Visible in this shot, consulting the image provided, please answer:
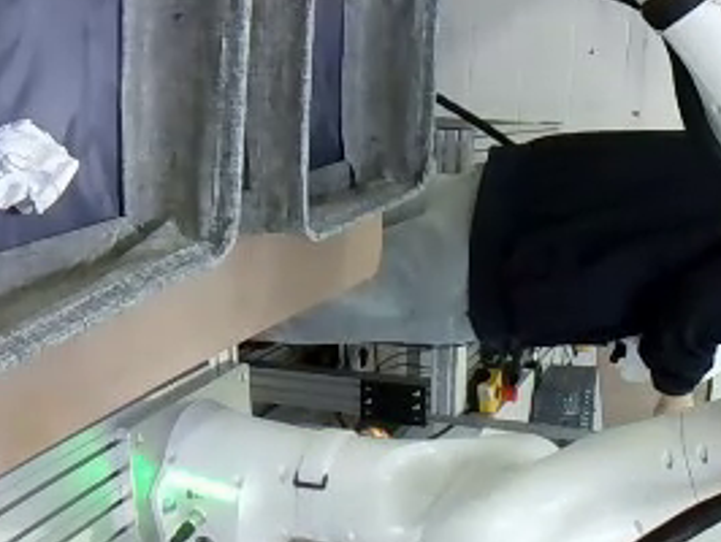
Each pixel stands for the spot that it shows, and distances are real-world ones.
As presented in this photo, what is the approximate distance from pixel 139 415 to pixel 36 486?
0.527ft

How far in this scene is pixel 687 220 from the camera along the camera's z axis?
55.69 inches

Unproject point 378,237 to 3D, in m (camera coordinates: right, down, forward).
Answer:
(0.019, -0.038, 1.093)

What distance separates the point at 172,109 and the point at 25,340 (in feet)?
0.767

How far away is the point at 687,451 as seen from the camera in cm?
78.4

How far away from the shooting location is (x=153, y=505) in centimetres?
93.7

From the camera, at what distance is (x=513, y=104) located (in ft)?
11.451

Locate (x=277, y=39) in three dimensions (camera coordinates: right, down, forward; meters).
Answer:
(-0.062, -0.168, 0.700)

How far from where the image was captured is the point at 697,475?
778 millimetres

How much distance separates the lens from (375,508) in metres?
0.893

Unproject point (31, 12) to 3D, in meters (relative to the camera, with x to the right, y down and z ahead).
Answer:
(-0.189, -0.151, 0.532)

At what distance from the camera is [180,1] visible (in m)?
0.629

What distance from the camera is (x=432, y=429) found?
2061mm

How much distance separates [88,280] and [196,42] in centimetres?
17.7

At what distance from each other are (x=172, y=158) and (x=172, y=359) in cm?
15.6

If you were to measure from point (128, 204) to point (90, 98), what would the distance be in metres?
0.080

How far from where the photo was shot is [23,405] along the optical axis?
1.864ft

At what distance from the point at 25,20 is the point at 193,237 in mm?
189
